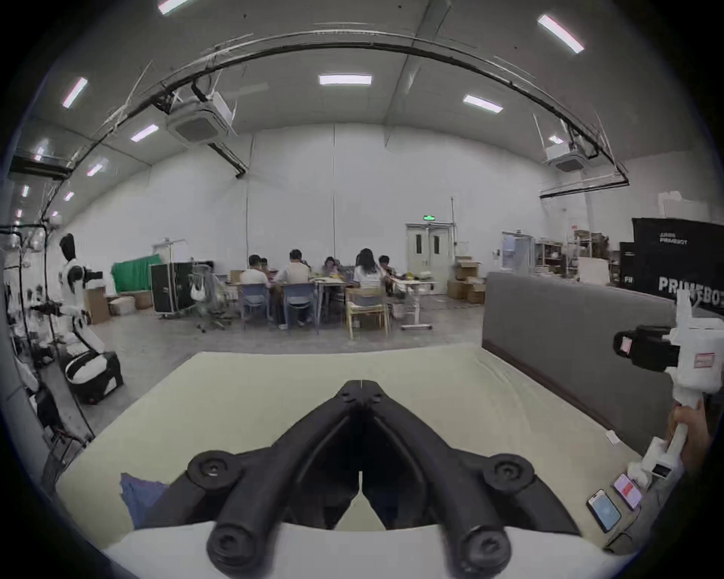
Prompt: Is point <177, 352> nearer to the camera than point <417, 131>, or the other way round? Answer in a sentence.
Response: Between point <417, 131> and point <177, 352>, the one that comes first in depth is point <177, 352>.

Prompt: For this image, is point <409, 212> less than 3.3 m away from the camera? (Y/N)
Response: N

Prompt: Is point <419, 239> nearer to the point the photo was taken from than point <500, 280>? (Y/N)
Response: N

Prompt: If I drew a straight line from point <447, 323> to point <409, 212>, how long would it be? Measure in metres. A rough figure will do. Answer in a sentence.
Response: distance from point <447, 323> to point <409, 212> is roughly 3.8 m

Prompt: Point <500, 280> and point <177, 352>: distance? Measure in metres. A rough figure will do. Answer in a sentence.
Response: Point <500, 280> and point <177, 352> are 3.6 m apart.

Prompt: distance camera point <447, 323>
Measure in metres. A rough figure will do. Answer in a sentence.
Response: The z-distance from the camera to point <447, 323> is 3.6 m.

